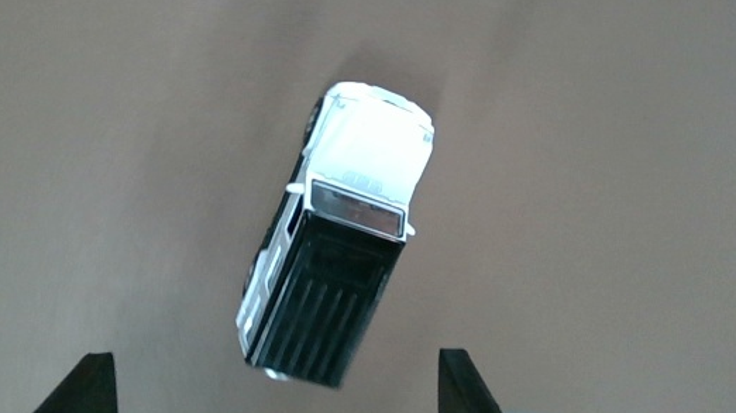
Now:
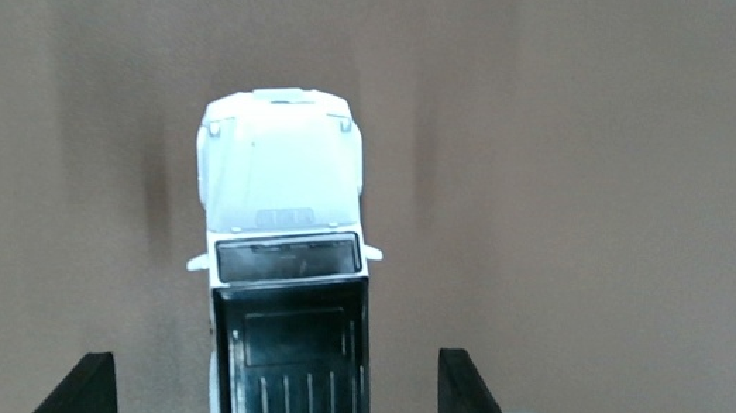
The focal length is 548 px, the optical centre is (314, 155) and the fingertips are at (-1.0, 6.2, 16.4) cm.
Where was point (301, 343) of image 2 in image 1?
[346, 267]
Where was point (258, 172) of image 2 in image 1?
[359, 144]
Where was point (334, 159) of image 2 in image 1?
[410, 156]
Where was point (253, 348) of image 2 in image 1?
[313, 257]
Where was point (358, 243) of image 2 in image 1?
[404, 218]
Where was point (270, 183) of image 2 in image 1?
[363, 155]
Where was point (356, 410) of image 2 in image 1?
[358, 324]
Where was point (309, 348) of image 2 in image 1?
[349, 273]
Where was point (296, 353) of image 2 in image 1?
[340, 272]
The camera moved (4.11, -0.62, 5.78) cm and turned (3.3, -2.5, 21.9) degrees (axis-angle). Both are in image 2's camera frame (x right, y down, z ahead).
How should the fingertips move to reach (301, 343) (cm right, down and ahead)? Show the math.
Match in image 1: (346, 267)
Lens distortion: small
Corrected for the turn = (346, 267) rotated by (-3.3, 2.5, -21.9) degrees = (416, 275)
Disparity in x = 416 - 301 = 115 px
Pixels from centre = 416 - 314 = 102 px
Depth = (focal length · move right - pixels from centre · move ahead) / disparity = (548 · 4.11 - 102 · 5.78) / 115 = (2252.28 - 589.56) / 115 = 1662.72 / 115 = 14.5 cm
Right of the camera = (x - centre x) · depth / focal length = (301 - 314) · 14.5 / 548 = -0.3 cm
Down from the camera = (y - centre y) · depth / focal length = (343 - 155) · 14.5 / 548 = 5.0 cm
From the fingertips = (right, down, depth) - fingertips = (-0.3, 5.0, 14.5) - (-1.0, 6.2, 16.4) = (0.7, -1.2, -1.9) cm
Between the fingers? maybe
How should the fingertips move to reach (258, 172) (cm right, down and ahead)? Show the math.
Match in image 1: (359, 144)
Lens distortion: small
Corrected for the turn = (359, 144) rotated by (-3.3, 2.5, -21.9) degrees = (381, 154)
Disparity in x = 381 - 258 = 123 px
Pixels from centre = 381 - 314 = 67 px
Depth = (focal length · move right - pixels from centre · move ahead) / disparity = (548 · 4.11 - 67 · 5.78) / 123 = (2252.28 - 387.26) / 123 = 1865.02 / 123 = 15.2 cm
Right of the camera = (x - centre x) · depth / focal length = (258 - 314) · 15.2 / 548 = -1.6 cm
Down from the camera = (y - centre y) · depth / focal length = (172 - 155) · 15.2 / 548 = 0.5 cm
From the fingertips = (right, down, depth) - fingertips = (-1.6, 0.5, 15.2) - (-1.0, 6.2, 16.4) = (-0.6, -5.7, -1.2) cm
Between the fingers? no
